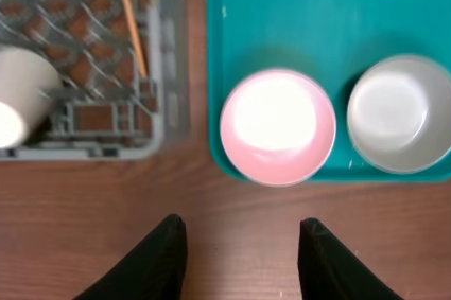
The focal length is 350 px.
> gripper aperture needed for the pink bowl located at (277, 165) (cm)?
11.9
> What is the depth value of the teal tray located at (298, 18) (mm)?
397
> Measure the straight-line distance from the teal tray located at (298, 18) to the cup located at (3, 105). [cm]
30.8
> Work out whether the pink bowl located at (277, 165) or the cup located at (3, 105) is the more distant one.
pink bowl
